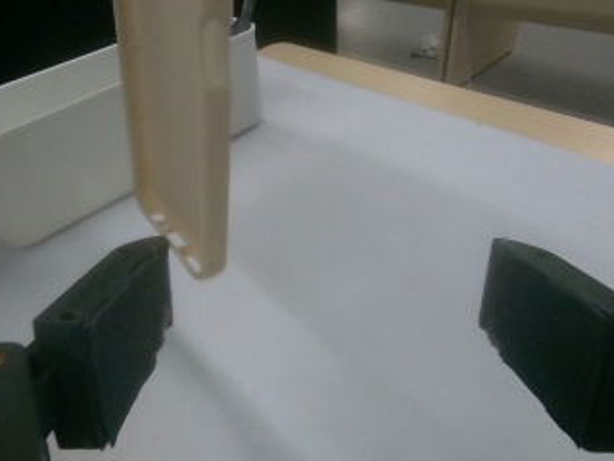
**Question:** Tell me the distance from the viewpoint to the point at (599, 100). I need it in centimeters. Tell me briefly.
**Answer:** About 172.5 centimetres from the camera.

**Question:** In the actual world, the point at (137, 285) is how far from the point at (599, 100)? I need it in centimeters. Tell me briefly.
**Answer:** Best guess: 211.4 centimetres.

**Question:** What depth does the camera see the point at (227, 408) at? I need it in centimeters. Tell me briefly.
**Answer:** Depth: 22.1 centimetres.

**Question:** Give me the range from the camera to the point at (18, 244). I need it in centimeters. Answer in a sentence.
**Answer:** It's about 31.7 centimetres away.

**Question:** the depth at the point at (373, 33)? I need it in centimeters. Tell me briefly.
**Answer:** Approximately 250.1 centimetres.

